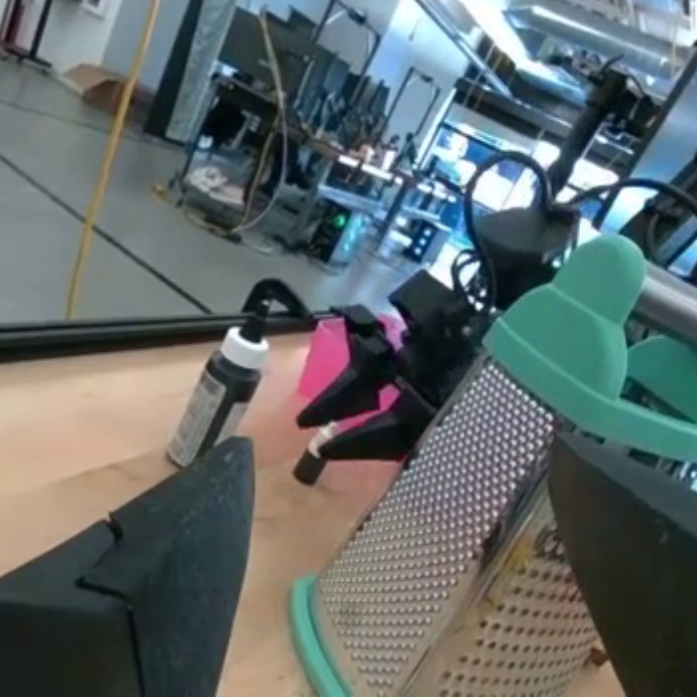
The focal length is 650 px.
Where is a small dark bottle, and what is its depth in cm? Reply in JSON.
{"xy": [233, 369], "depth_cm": 38.9}
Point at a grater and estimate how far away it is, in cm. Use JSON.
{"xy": [441, 610], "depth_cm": 27.5}
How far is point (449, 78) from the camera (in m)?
4.61
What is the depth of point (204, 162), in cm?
484.2
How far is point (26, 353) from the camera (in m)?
0.44
